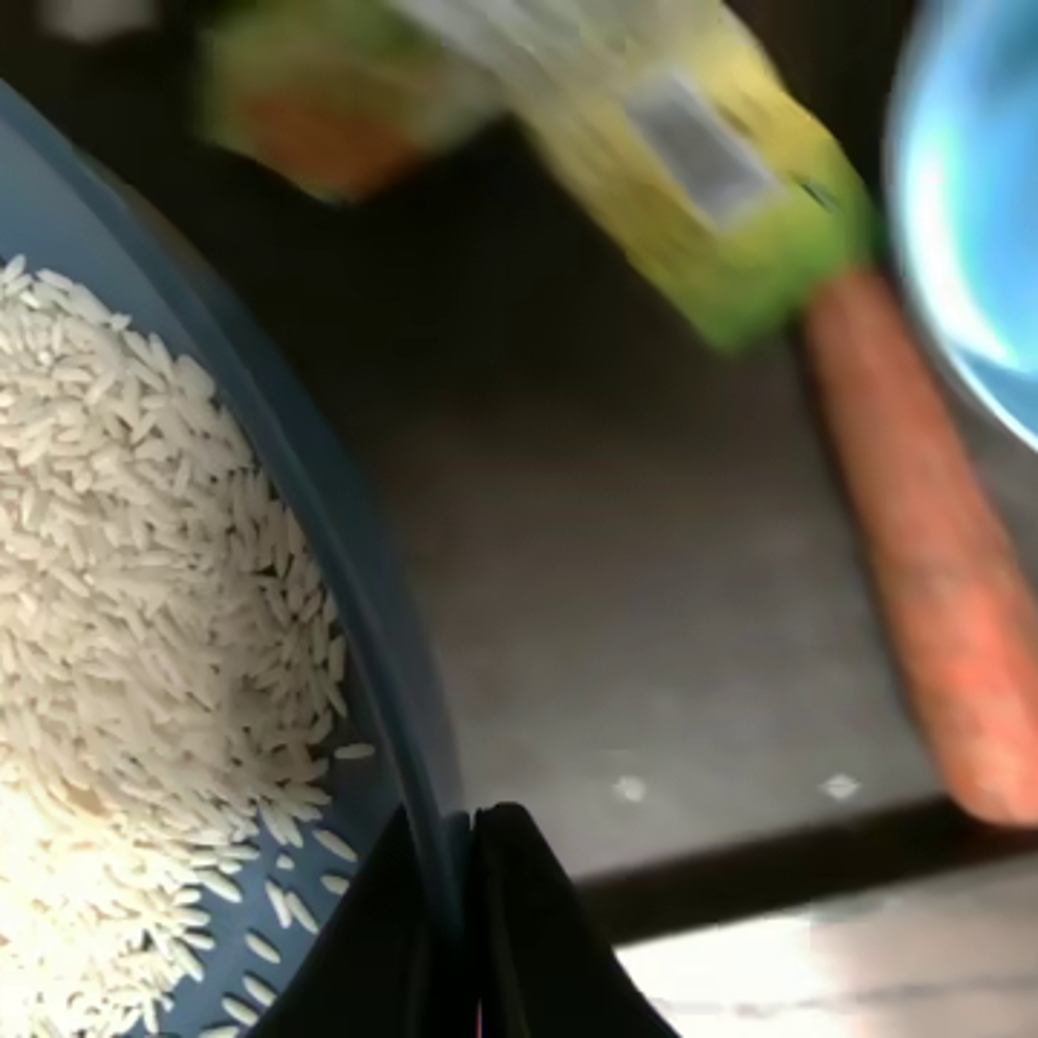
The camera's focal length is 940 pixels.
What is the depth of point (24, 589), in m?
0.128
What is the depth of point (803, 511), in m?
0.211
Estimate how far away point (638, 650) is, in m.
0.217
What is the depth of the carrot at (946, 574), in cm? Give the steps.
Real size ≈ 11.6 cm
Edge pixels: (842, 274), (1035, 827)
Size in pixels = √((1035 − 842)² + (827 − 274)²) = 586 px
Distance from the camera = focal length × real size / size in pixels = 940 × 11.6 / 586 = 18.6 cm
